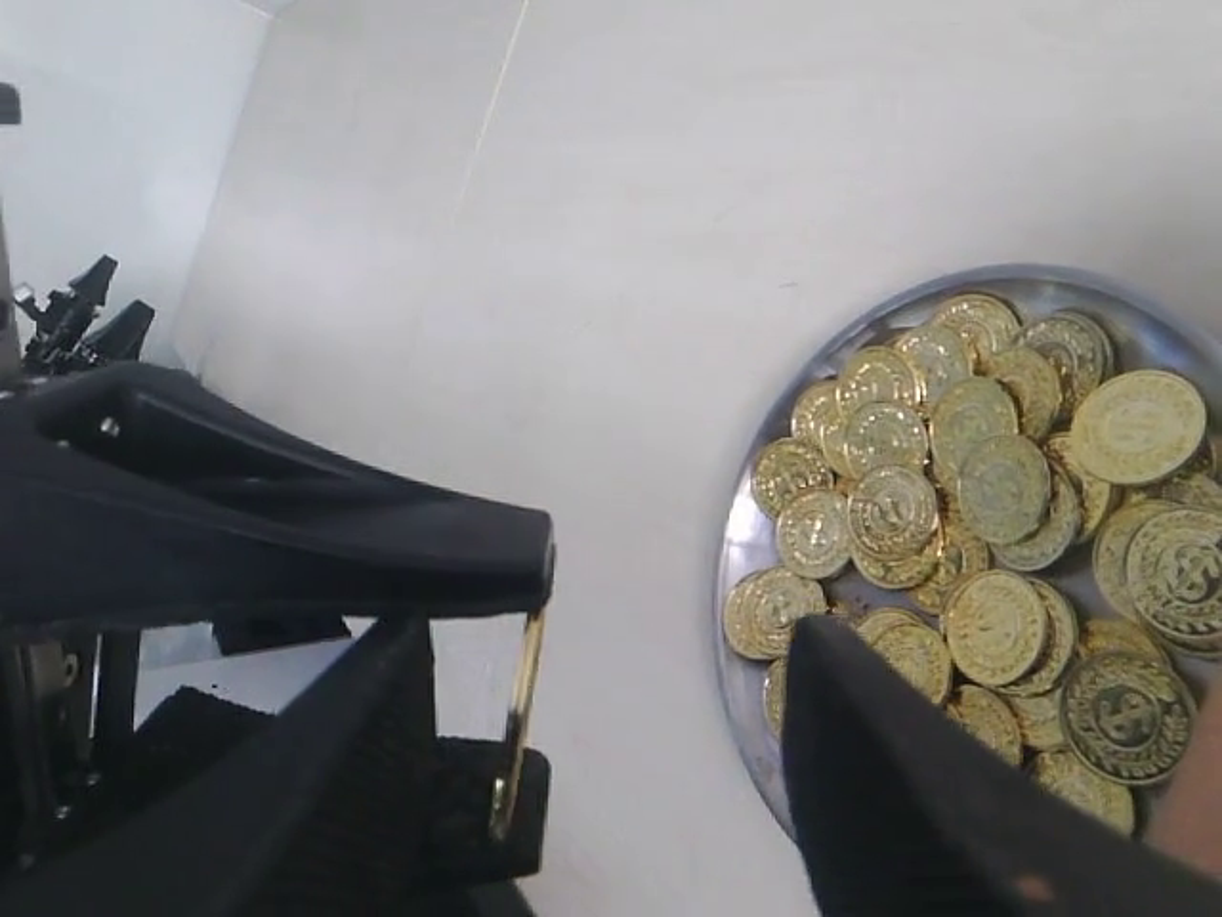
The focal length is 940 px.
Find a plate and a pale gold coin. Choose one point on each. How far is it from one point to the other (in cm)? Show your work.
Plate: pixel (1152, 339), depth ≈ 26.8 cm
Pale gold coin: pixel (1138, 425), depth ≈ 26.1 cm
Gap across the image ≈ 2.5 cm
Depth gap = 26.8 − 26.1 = 0.7 cm
Distance = √(gap across the image² + depth gap²) = √(2.5² + 0.7²) = 2.6 cm
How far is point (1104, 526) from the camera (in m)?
0.27
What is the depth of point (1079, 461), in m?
0.27
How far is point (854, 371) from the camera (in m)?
0.34
